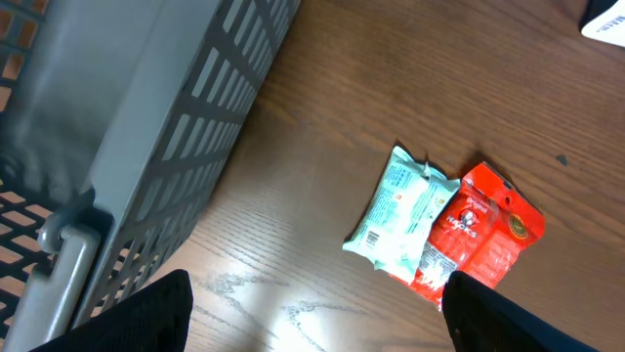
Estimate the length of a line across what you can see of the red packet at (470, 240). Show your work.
Real size: about 15.7 cm
Edge pixels: (421, 294), (516, 192)
Size in the image = sqrt((516 - 421)^2 + (294 - 192)^2) = 139 px
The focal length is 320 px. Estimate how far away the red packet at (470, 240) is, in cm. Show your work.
Distance = focal length * real size / size in the image = 320 * 15.7 / 139 = 36.1 cm
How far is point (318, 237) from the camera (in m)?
0.380
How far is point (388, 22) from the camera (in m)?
0.358
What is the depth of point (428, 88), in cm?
36.3
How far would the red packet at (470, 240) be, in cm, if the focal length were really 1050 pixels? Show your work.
Distance = focal length * real size / size in the image = 1050 * 15.7 / 139 = 118.6 cm
